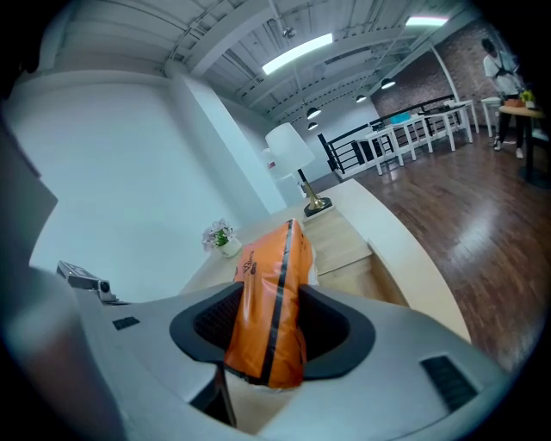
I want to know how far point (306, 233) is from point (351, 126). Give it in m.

Roughly 5.70 meters in a straight line.

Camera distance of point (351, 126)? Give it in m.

Its depth is about 3.80 meters.

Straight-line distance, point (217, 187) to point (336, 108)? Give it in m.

That's roughly 5.35 meters.

